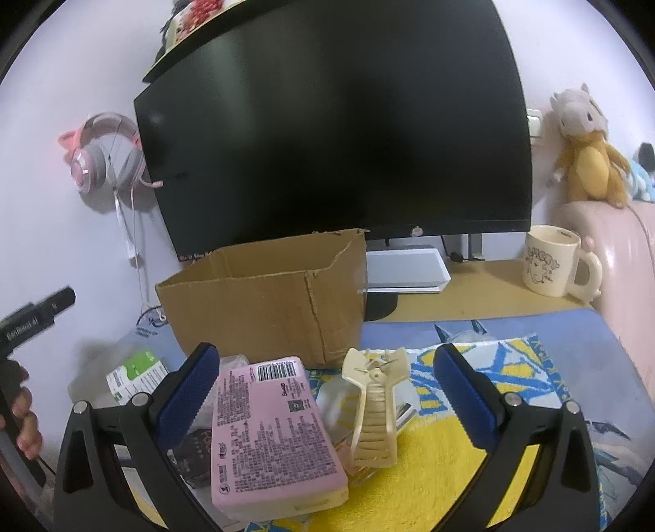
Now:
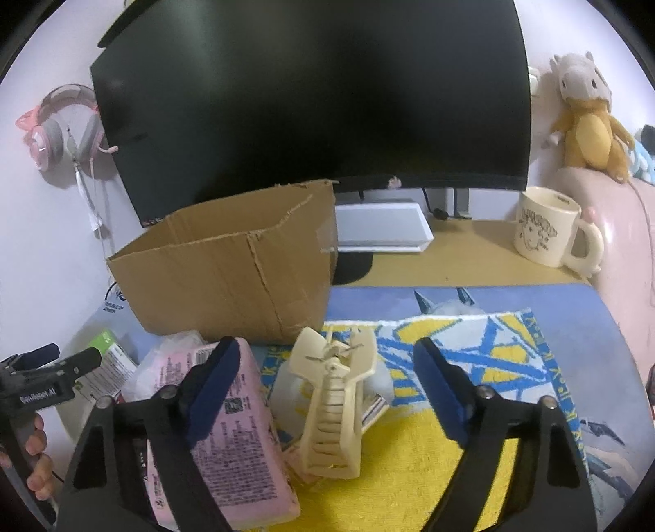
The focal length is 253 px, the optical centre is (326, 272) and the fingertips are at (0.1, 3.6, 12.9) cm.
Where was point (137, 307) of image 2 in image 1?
[181, 331]
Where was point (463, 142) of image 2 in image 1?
[473, 192]
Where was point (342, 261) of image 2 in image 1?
[371, 301]
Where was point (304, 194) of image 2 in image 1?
[343, 242]
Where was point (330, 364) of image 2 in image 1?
[374, 373]
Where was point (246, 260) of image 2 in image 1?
[301, 294]
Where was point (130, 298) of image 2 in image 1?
[175, 323]
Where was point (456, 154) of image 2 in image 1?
[468, 203]
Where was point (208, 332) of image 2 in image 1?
[254, 357]
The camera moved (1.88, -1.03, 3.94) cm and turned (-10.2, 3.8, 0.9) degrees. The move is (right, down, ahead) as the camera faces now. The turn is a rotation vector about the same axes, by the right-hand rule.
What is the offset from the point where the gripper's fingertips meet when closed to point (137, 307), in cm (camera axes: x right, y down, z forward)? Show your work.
Match in image 1: (181, 331)
Lens distortion: too large to triangulate
Depth ≈ 21.6 cm
Right of the camera ≈ -20.3 cm
Down from the camera ≈ 3.7 cm
From the fingertips = (right, down, depth) − fingertips = (-20.3, 3.7, 21.6) − (0.1, 3.6, 12.9) = (-20.4, 0.1, 8.7) cm
Would closing now pinch that exact spot? no
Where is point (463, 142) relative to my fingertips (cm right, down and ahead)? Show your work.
Match in image 1: (473, 192)
Lens distortion: too large to triangulate
Depth ≈ 21.1 cm
Right of the camera ≈ 14.4 cm
Down from the camera ≈ -13.6 cm
From the fingertips = (right, down, depth) − fingertips = (14.4, -13.6, 21.1) − (0.1, 3.6, 12.9) = (14.3, -17.2, 8.2) cm
Would closing now pinch that exact spot? no
